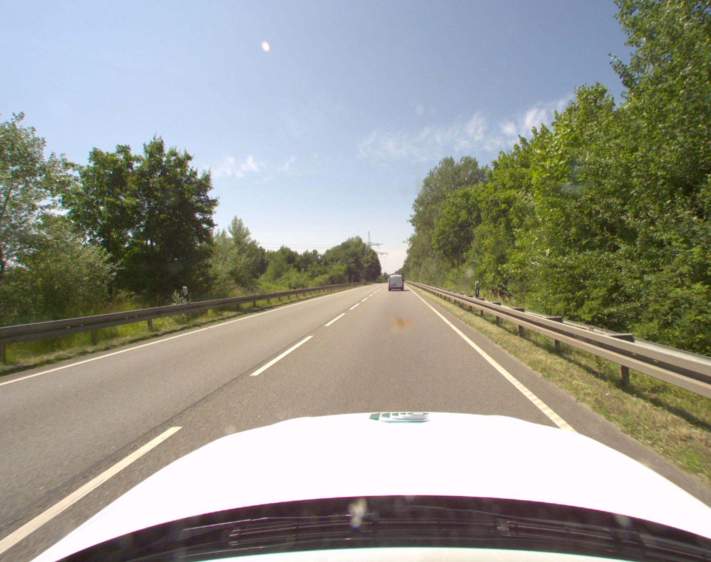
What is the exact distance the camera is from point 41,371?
6.95 meters

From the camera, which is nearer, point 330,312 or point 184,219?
point 330,312

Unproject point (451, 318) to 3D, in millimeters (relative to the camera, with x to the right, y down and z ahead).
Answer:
(3513, 1317, 12781)

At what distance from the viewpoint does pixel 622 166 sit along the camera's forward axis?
702 cm

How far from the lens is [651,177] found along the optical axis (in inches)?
243

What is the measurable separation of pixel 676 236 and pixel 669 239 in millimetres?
1335

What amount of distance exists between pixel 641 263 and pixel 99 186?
2186 centimetres

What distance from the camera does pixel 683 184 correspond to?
7.30 m

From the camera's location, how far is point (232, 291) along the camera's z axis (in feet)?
91.3

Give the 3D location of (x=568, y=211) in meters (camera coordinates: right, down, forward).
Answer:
(5.13, -1.64, 8.20)

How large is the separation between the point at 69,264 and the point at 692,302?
18.7m

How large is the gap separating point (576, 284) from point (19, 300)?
16347mm

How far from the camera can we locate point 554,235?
10070 mm

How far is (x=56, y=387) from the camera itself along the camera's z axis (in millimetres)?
5925

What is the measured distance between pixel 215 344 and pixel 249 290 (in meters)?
21.0

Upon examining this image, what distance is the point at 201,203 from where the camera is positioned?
21.3 metres

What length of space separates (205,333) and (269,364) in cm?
515

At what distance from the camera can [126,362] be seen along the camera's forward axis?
7.43 meters

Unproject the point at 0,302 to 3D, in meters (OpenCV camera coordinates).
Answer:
(-9.97, 0.60, 11.57)

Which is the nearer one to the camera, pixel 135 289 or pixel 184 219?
pixel 135 289

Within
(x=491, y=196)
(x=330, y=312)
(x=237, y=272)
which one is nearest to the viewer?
(x=330, y=312)

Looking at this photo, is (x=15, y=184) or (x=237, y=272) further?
(x=237, y=272)

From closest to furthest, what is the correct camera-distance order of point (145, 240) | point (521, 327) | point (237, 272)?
point (521, 327) → point (145, 240) → point (237, 272)
